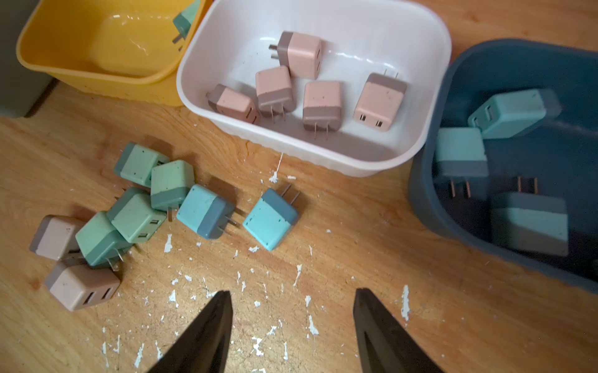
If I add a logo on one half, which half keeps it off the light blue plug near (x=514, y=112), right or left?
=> left
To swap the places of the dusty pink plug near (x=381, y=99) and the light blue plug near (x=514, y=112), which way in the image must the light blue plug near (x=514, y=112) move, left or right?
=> left
